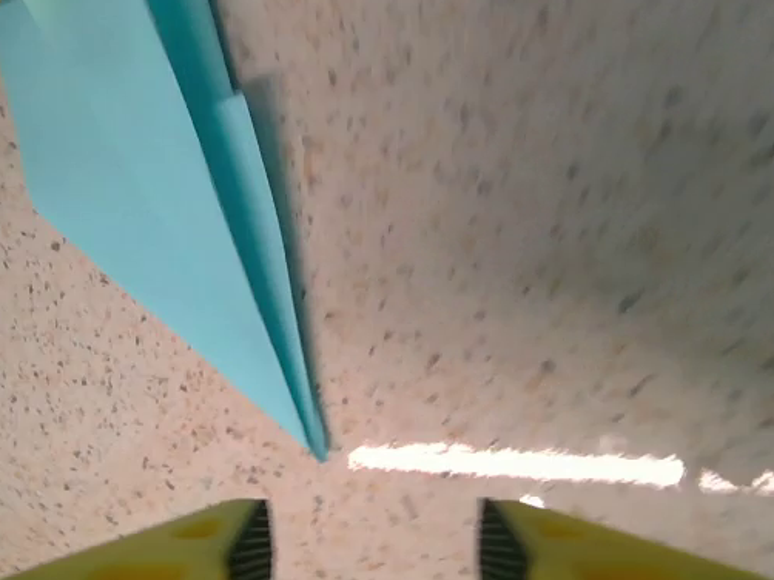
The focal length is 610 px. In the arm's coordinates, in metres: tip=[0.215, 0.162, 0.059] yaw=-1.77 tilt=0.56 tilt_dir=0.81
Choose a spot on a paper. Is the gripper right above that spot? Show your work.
Paper: pixel (104, 33)
Going straight down, the gripper lands at: (482, 421)
Offset right in the picture ~ -0.104 m
Offset up in the picture ~ 0.095 m
Picture right, in the arm's axes = (cos(yaw), sin(yaw)) = (cos(-1.77), sin(-1.77)) = (-0.198, -0.980)
Picture up, in the arm's axes = (-sin(yaw), cos(yaw)) = (0.980, -0.198)
Move = offset right * picture right + offset up * picture up = -0.104 * (-0.198, -0.980) + 0.095 * (0.980, -0.198) = (0.114, 0.083) m
Goal = tip + move = (0.215, 0.162) + (0.114, 0.083) = (0.329, 0.245) m
Length of the move = sqrt(0.114**2 + 0.083**2) = 0.141 m
Lined up (within 0.02 m)? 0.141 >= 0.02, so no
